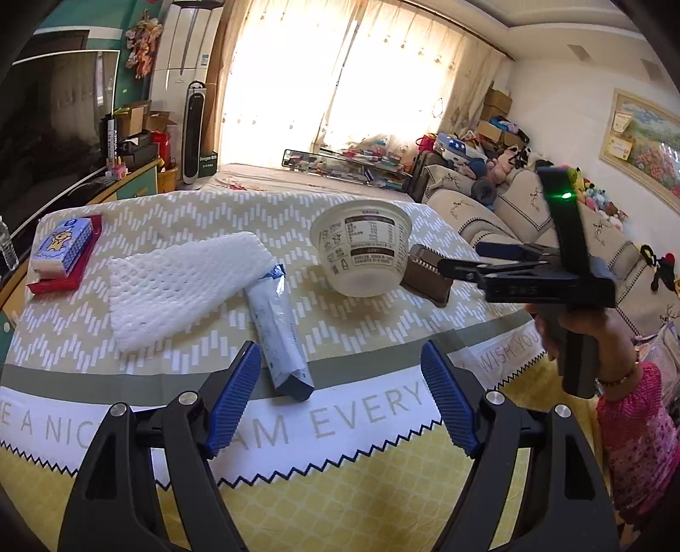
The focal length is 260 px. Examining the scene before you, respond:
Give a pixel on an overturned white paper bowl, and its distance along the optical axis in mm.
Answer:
(361, 251), 189 mm

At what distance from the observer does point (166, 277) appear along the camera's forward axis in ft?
0.55

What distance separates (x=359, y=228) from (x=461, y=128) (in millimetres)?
3043

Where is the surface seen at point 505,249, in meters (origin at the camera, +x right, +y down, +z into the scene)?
(0.191, -0.035, 0.254)

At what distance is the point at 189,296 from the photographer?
0.17m

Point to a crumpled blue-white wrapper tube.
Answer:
(279, 331)

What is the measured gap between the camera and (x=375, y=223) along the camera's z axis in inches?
7.55

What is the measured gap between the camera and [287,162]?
226.0 centimetres

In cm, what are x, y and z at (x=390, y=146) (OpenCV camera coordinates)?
(56.3, -142.1, 249.1)

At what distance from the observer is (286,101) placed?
210.0 cm

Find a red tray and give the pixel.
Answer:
[86, 250]

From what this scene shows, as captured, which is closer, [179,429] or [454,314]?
[179,429]

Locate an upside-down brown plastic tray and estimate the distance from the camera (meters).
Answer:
(427, 276), 0.256 meters

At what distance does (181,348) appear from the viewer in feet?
0.49

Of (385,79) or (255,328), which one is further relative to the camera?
(385,79)

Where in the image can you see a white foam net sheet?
[169,284]

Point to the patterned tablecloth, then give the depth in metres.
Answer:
(204, 212), 0.259 metres

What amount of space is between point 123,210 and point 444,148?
8.044 ft

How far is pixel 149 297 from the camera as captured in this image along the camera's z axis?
0.15 m

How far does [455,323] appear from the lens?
241mm

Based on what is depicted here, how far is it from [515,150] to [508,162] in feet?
0.59

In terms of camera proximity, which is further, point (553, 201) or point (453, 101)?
point (453, 101)

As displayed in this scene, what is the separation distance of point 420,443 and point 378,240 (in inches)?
5.72
